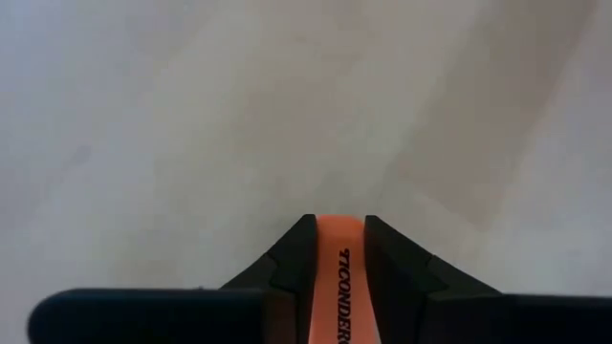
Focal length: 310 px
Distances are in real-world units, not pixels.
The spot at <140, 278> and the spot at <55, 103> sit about 72 millimeters from each other.
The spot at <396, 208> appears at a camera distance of 119 millimeters.
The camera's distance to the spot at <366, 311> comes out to 90 millimeters.
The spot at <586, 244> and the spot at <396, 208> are 81 millimeters apart.
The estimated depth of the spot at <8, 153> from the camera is 107 millimeters.
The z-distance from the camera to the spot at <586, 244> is 125 millimeters.
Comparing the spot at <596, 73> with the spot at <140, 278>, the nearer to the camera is the spot at <140, 278>.
